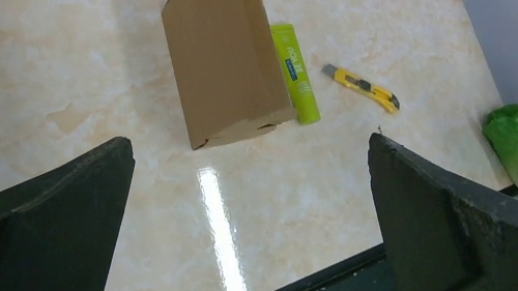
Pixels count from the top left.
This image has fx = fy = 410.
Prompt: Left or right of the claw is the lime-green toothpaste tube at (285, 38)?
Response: right

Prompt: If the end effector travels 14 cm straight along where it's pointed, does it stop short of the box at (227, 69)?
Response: Yes

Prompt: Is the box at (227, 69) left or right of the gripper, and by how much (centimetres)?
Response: Estimate: 2.0 cm left.

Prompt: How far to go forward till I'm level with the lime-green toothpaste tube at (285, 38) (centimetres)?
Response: Close to 35.0 cm.

